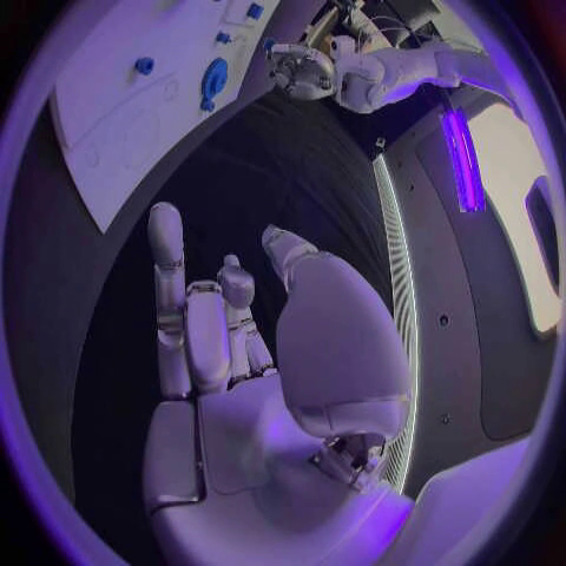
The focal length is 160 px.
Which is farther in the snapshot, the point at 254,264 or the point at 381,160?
the point at 381,160

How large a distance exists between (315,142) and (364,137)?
2.096 metres

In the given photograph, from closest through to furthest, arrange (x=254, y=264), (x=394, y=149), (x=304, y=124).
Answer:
(x=254, y=264), (x=304, y=124), (x=394, y=149)

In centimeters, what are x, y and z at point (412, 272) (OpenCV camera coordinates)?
(145.5, -9.0, 137.3)

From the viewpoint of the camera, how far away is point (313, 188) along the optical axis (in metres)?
1.085

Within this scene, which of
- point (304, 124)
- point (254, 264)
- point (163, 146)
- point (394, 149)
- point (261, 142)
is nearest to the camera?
point (163, 146)

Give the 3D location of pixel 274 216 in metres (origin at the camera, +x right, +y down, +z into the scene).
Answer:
(-0.025, -0.284, 0.812)

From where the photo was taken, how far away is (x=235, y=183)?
0.736 m

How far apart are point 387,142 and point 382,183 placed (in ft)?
3.321

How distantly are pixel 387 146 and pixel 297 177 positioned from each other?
9.856ft

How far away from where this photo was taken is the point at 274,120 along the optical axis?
43.35 inches

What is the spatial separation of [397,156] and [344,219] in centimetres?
226.4

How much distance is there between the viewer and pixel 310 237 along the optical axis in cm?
91.0

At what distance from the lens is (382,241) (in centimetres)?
160.0

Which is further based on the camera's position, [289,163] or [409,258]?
[409,258]

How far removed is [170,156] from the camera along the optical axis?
0.210m

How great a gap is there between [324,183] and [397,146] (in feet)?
8.037

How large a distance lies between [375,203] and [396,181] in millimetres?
738

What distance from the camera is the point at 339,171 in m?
1.435

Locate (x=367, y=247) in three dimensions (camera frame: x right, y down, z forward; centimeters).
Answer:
(81.3, -26.7, 131.4)

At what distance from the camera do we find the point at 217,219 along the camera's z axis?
2.096 ft

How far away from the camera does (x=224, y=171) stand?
720 millimetres

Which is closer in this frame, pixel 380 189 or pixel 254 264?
pixel 254 264
